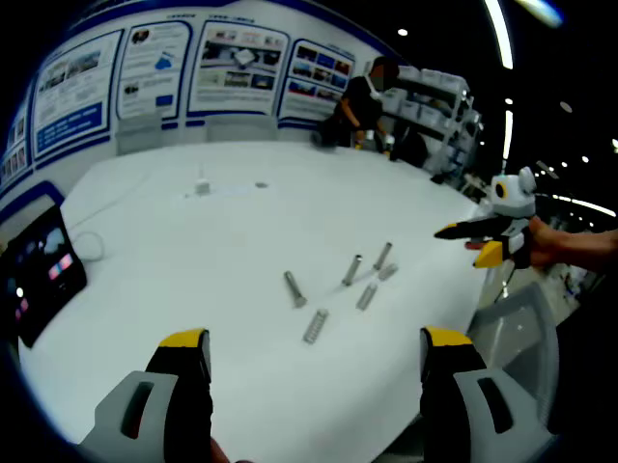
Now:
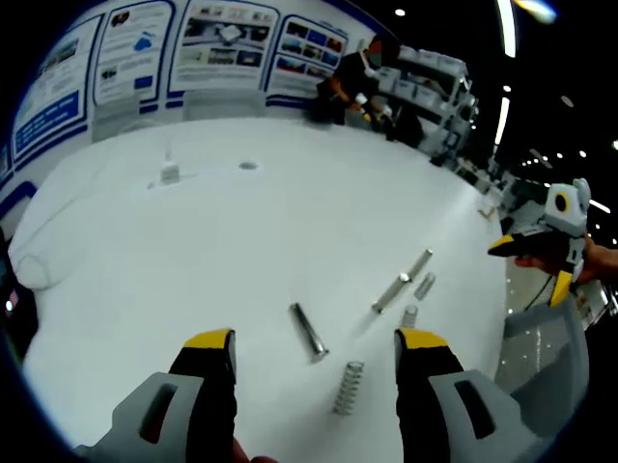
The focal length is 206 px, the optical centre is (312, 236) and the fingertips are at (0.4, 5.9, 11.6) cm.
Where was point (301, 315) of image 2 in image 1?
[290, 278]
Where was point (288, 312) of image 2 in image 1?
[282, 277]
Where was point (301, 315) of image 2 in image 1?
[290, 278]
